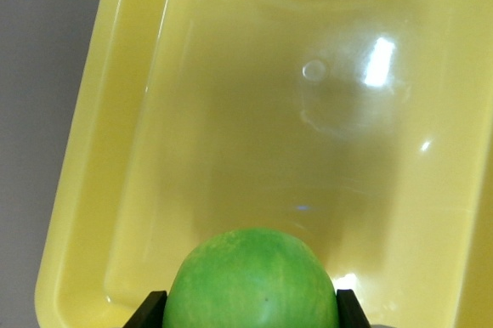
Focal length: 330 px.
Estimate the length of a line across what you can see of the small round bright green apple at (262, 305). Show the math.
Physical size: about 7.0 cm
Edge pixels: (166, 305), (337, 305)
Apparent size = 337 - 166 = 171 px
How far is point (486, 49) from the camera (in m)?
0.192
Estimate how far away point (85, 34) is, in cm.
22.6
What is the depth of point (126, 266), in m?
0.210
